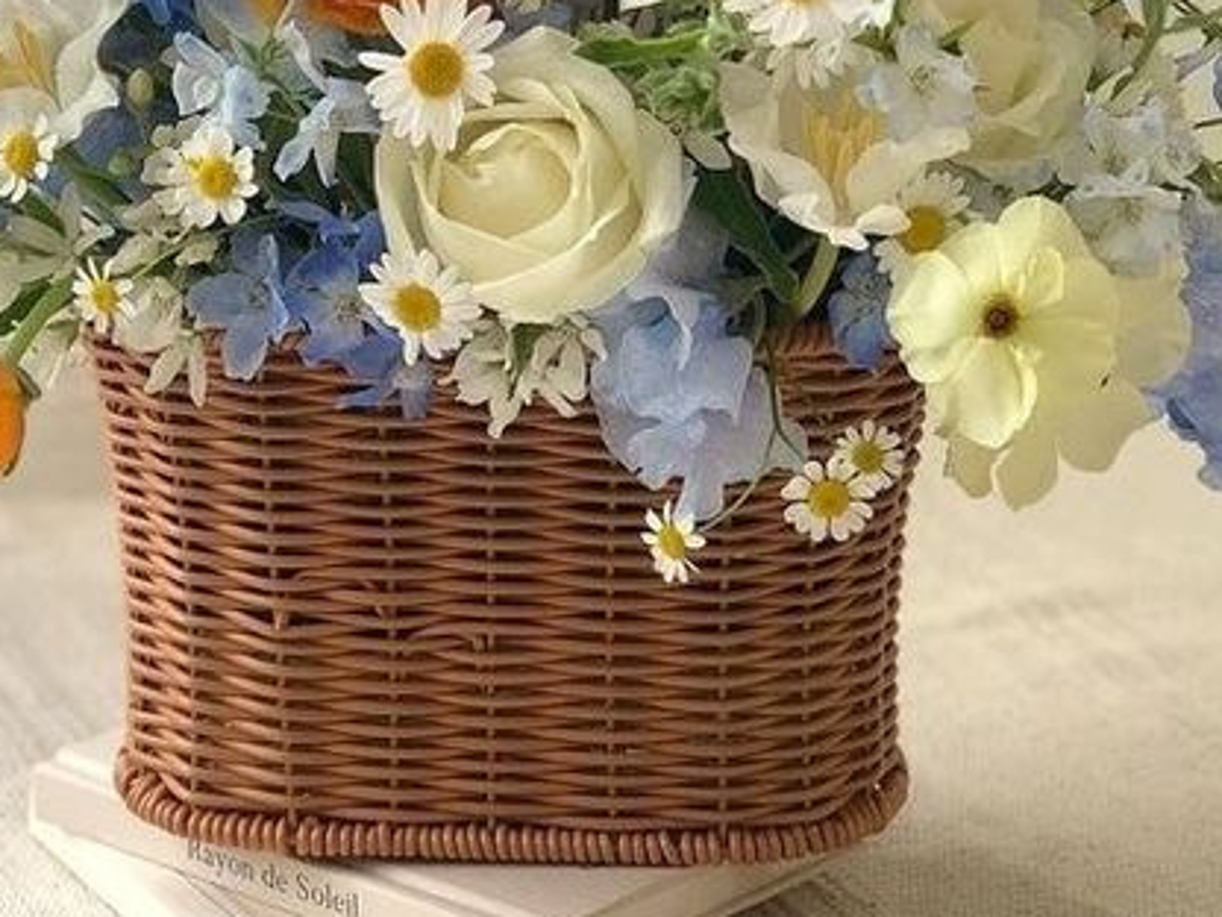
Q: In three-dimensional space, how far apart are the book spine at [301, 889] and the white book at [430, 894]? Give it in centimeters.
A: 4.0
Q: What is the depth value of the flower arrangement? Give it in centimeters.
A: 109.2
Q: Find the distance between the wicker basket at [486, 568] and the flower arrangement at [503, 27]. Give it in centimeters.
A: 14.8
